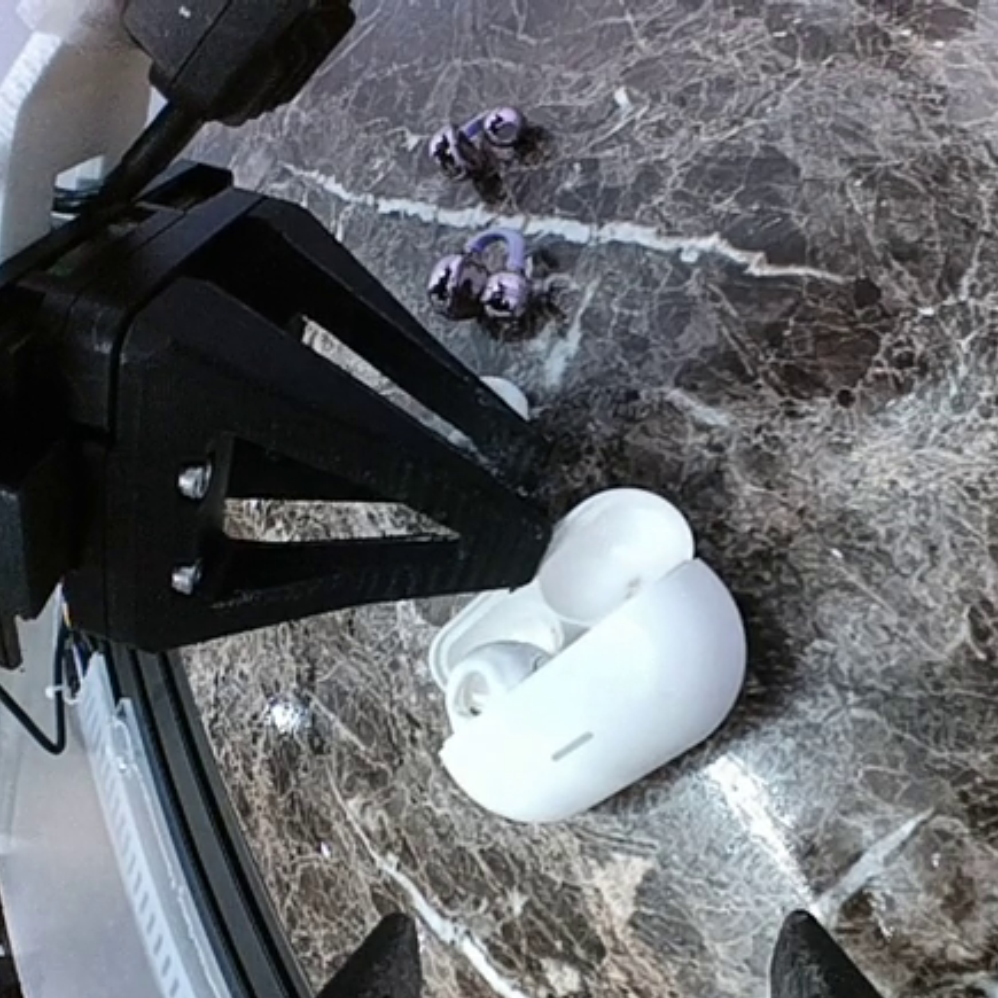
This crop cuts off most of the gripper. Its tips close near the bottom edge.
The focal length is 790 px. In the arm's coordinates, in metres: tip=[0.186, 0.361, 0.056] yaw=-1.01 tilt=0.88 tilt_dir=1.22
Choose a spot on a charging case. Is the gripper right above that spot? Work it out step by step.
Charging case: pixel (586, 675)
Where the gripper would land: (755, 884)
Offset right in the image ≈ -0.016 m
Offset up in the image ≈ 0.038 m
Image right, in the arm's axes = (cos(yaw), sin(yaw)) = (cos(-1.01), sin(-1.01)) = (0.532, -0.847)
Image up, in the arm's axes = (-sin(yaw), cos(yaw)) = (0.847, 0.532)
Move = offset right × image right + offset up × image up = -0.016 × (0.532, -0.847) + 0.038 × (0.847, 0.532) = (0.024, 0.034) m
New position = tip + move = (0.186, 0.361) + (0.024, 0.034) = (0.210, 0.395) m
Distance to move = √(0.024² + 0.034²) = 0.042 m
Lined up (within 0.02 m)? 0.042 ≥ 0.02, so no
